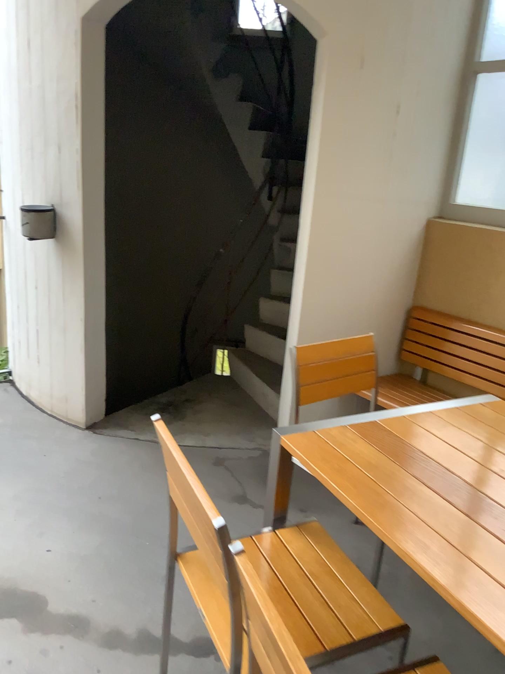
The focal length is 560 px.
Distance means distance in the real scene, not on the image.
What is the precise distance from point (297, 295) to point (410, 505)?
1567 mm

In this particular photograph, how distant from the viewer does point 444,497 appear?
133 centimetres

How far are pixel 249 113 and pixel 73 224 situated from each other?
6.37 ft

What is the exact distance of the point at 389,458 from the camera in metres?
1.50

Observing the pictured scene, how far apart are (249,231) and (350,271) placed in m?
1.46

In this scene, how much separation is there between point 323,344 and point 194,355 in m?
2.00

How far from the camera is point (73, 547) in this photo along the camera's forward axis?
2115mm

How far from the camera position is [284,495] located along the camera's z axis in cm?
166

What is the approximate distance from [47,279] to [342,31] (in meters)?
1.90

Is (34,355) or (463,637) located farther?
(34,355)

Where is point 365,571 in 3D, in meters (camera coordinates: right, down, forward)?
(0.45, 0.95, 2.21)

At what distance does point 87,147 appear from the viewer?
8.84ft

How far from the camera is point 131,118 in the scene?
484cm

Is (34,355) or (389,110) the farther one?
(34,355)

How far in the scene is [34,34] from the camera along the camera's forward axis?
2.62 meters

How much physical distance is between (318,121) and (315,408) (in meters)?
1.28

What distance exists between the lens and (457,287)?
287cm

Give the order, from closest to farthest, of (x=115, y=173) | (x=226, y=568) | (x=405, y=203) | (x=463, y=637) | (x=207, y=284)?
1. (x=226, y=568)
2. (x=463, y=637)
3. (x=405, y=203)
4. (x=207, y=284)
5. (x=115, y=173)

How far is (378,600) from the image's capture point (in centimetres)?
135

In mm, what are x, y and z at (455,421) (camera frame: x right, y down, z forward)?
(644, 290, 1769)

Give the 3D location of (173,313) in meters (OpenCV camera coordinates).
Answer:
(-0.55, -0.11, 3.92)

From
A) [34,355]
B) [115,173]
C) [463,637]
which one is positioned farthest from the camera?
[115,173]

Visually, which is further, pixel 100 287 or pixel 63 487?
pixel 100 287
